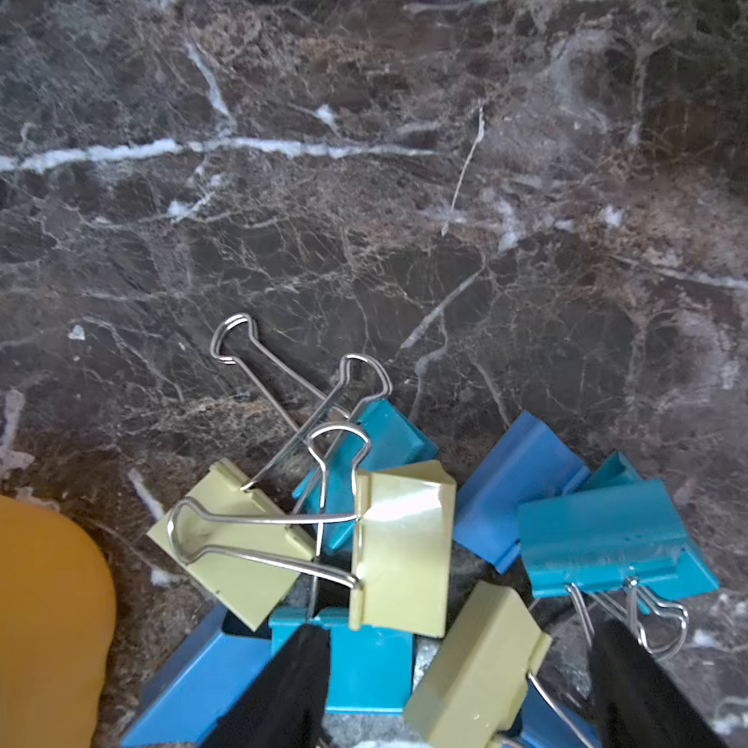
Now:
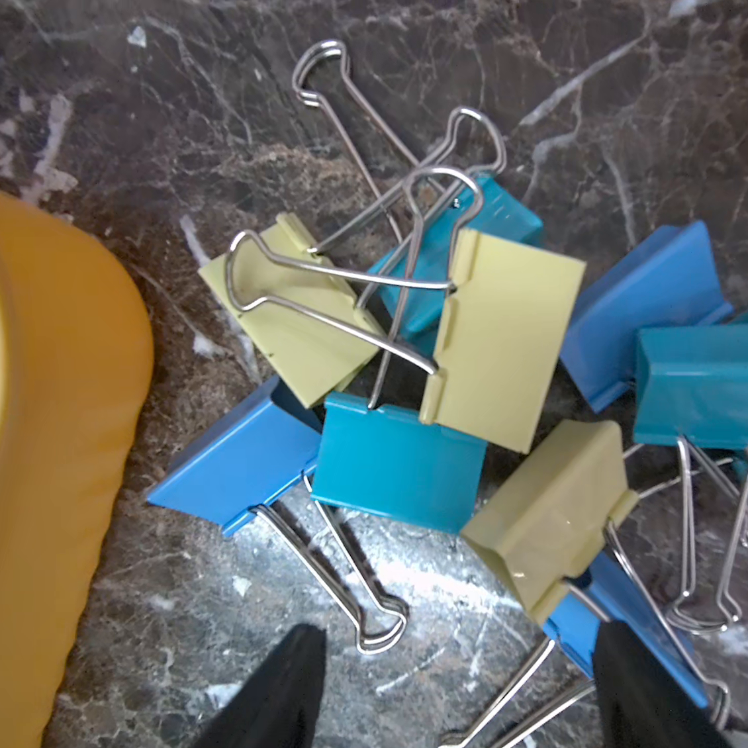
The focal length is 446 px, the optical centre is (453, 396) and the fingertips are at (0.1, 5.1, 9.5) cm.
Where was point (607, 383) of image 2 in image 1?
[507, 547]
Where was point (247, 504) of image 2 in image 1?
[215, 717]
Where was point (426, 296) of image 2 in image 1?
[338, 524]
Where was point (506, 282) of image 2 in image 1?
[397, 509]
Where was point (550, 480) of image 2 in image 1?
[466, 656]
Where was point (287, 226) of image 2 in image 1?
[220, 474]
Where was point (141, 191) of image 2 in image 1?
[92, 455]
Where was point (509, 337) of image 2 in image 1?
[407, 550]
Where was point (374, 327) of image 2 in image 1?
[303, 543]
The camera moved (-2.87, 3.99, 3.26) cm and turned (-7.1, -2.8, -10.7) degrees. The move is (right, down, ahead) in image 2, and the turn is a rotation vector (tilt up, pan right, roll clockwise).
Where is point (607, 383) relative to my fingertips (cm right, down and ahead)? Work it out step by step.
Same point in image 1: (507, 547)
Lens distortion: small, but non-square pixels can throw off triangulation
Estimated depth ≈ 14.1 cm
Right of the camera = (x - centre x) · depth / focal length = (607 - 453) · 14.1 / 446 = 4.9 cm
Down from the camera = (y - centre y) · depth / focal length = (383 - 396) · 14.1 / 446 = -0.4 cm
From the fingertips = (right, down, depth) - fingertips = (4.9, -0.4, 14.1) - (0.1, 5.1, 9.5) = (4.8, -5.5, 4.6) cm
Between the fingers? no
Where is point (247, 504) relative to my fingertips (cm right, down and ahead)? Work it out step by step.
Same point in image 1: (215, 717)
Lens distortion: small, but non-square pixels can throw off triangulation
Estimated depth ≈ 15.6 cm
Right of the camera ≈ -7.2 cm
Down from the camera ≈ 3.5 cm
From the fingertips = (right, down, depth) - fingertips = (-7.2, 3.5, 15.6) - (0.1, 5.1, 9.5) = (-7.3, -1.6, 6.1) cm
Between the fingers? no
